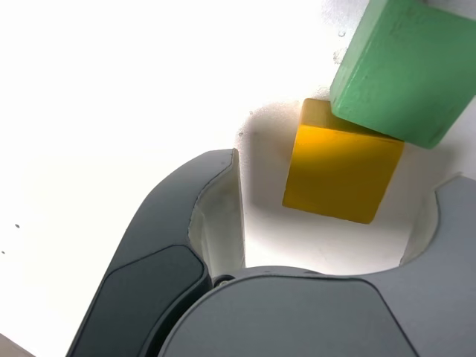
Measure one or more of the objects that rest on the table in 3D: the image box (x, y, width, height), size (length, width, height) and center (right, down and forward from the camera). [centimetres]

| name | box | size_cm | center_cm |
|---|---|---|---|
| yellow block | [283, 99, 121, 124] | [4.1, 4.0, 3.9] | [4.6, -1.1, 13.6] |

